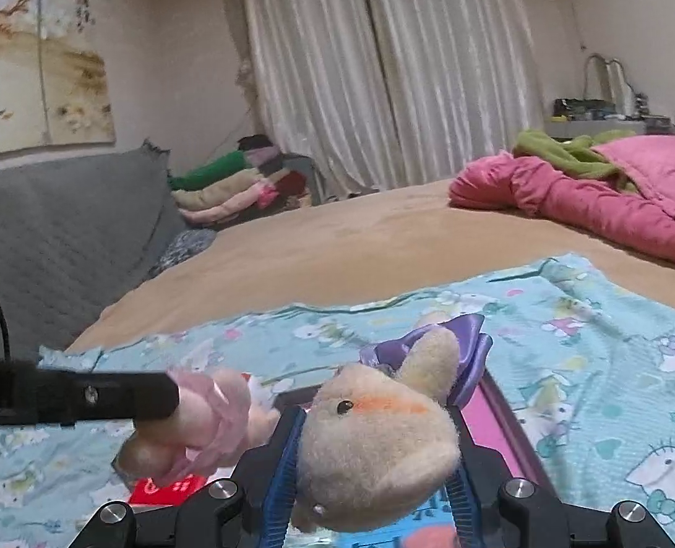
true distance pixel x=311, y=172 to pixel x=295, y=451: 2.8 m
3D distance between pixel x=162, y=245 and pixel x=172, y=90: 1.7 m
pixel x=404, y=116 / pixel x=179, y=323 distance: 2.5 m
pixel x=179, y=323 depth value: 0.8 m
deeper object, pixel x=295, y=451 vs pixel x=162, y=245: pixel x=162, y=245
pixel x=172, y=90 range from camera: 2.6 m
